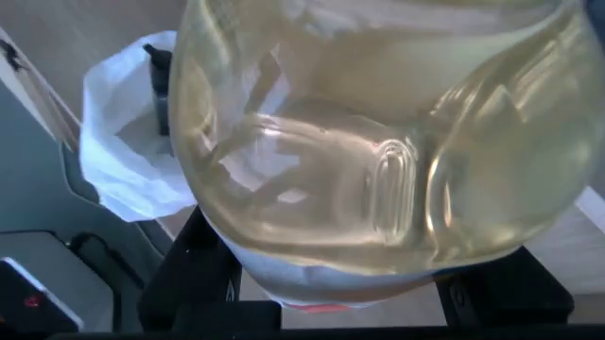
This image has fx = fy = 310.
<question>Find out if pixel (99, 183) is farther than 600 mm from the camera
True or false?</question>
<answer>false</answer>
<question>Length of the straight line joining pixel (130, 168) and pixel (140, 200)? Measure in mm.</question>
<answer>41</answer>
<question>I'd like to know which is nearer the camera: pixel (75, 39) or pixel (32, 251).</question>
<answer>pixel (75, 39)</answer>
<question>Depth reading at pixel (140, 200)? Measure in mm.</question>
<answer>372</answer>
<question>How far away from the viewer does pixel (130, 168) sit? Measure in mm.</question>
<answer>362</answer>
<question>Give me the depth of pixel (61, 316). Measure in mm.</question>
<answer>694</answer>
<question>what's the real distance pixel (135, 59) to pixel (32, 251)
Measure in mm.</question>
<answer>619</answer>
<question>distance from camera to pixel (135, 59)? Measure in mm.</question>
<answer>444</answer>
